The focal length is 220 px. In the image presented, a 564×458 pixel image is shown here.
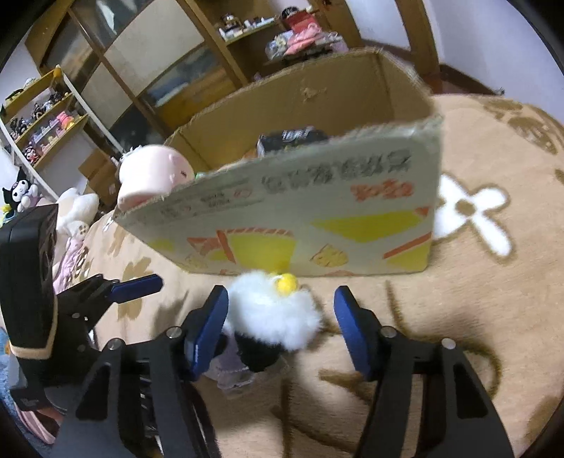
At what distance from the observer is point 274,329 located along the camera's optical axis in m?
0.110

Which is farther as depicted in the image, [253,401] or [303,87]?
[303,87]

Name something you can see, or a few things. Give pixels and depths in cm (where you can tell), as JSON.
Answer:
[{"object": "cardboard box", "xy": [299, 218], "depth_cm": 10.1}, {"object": "flowered tan rug", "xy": [475, 317]}, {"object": "dark packet", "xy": [292, 139], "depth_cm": 12.6}]

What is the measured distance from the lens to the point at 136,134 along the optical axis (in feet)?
4.392

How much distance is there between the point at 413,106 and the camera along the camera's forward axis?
82mm

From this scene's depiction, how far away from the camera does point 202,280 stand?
215 millimetres

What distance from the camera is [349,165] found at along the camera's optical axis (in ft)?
0.226

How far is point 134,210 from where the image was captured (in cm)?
12.7

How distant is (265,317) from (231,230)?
0.052m

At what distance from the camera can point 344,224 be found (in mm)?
98

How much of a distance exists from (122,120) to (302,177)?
185.8 centimetres

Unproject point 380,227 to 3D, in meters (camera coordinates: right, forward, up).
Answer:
(0.046, 0.094, 0.003)

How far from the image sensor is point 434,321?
0.328ft

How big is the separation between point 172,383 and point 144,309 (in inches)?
9.34

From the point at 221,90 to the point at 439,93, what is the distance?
1.461m

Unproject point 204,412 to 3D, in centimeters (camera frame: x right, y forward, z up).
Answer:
(-6.5, 12.8, -14.9)

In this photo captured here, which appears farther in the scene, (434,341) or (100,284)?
(100,284)

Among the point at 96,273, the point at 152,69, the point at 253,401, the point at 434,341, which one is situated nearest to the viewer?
the point at 434,341
